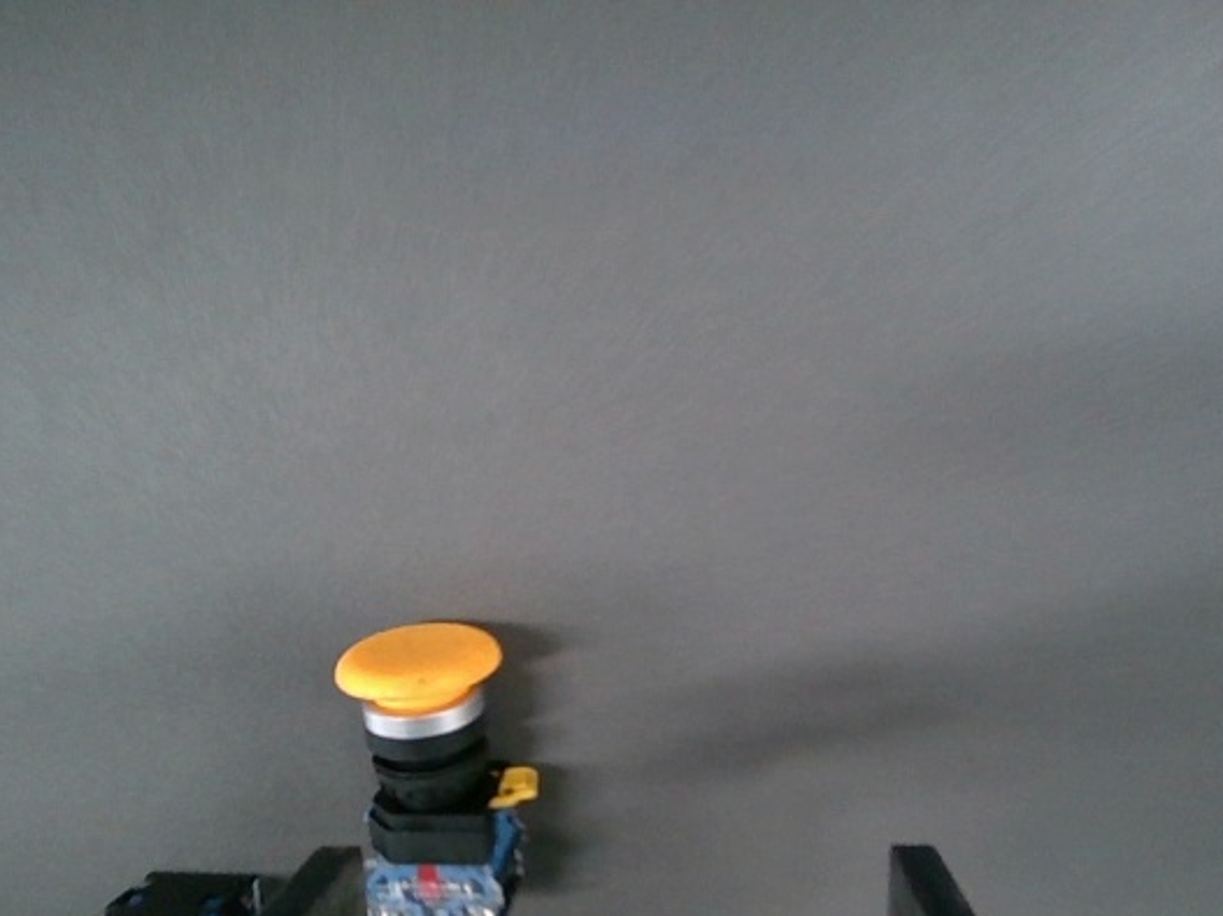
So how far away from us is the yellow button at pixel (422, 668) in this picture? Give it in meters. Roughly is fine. about 0.21 meters
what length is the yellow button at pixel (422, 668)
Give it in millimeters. about 37 millimeters
